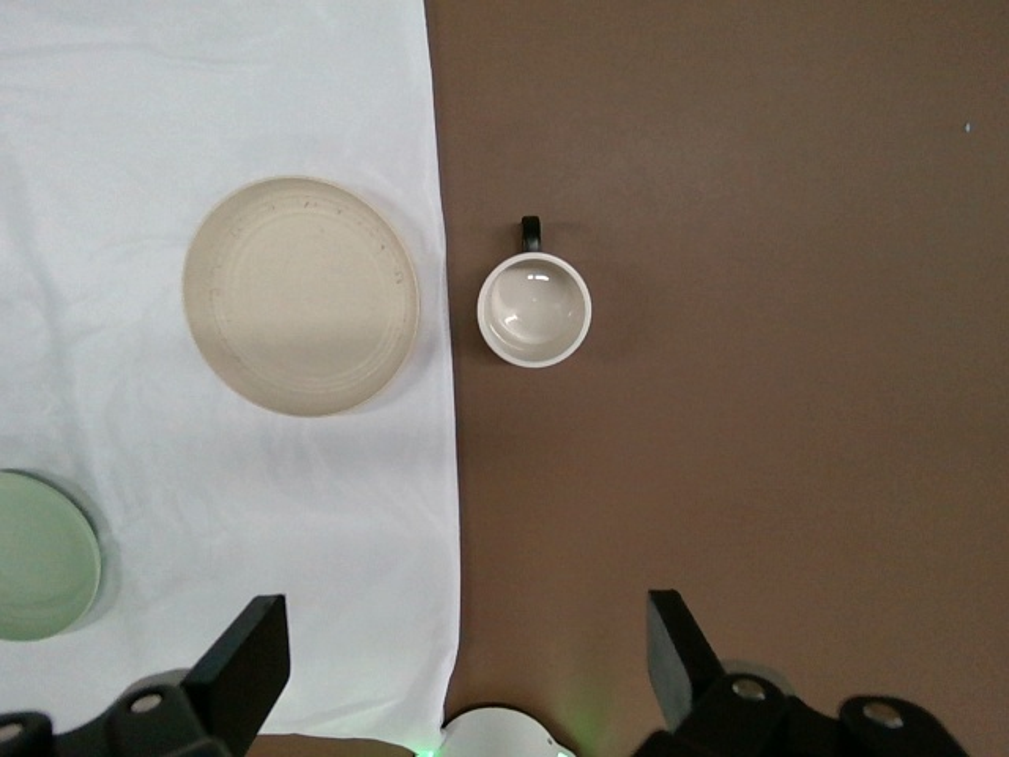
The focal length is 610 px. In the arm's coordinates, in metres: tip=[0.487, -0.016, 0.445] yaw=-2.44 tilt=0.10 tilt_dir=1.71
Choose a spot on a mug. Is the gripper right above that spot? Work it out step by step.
Mug: pixel (535, 309)
Going straight down, the gripper lands at: (515, 358)
Error right in the image: about 0.018 m
Error up in the image: about 0.041 m
Image right, in the arm's axes = (cos(yaw), sin(yaw)) = (cos(-2.44), sin(-2.44)) = (-0.764, -0.645)
Image up, in the arm's axes = (-sin(yaw), cos(yaw)) = (0.645, -0.764)
Move = error right * image right + error up * image up = 0.018 * (-0.764, -0.645) + 0.041 * (0.645, -0.764) = (0.013, -0.043) m
New position = tip + move = (0.487, -0.016) + (0.013, -0.043) = (0.500, -0.059) m
Distance to move = sqrt(0.013^2 + (-0.043)^2) = 0.045 m
Lined up (within 0.02 m)? 0.045 >= 0.02, so no
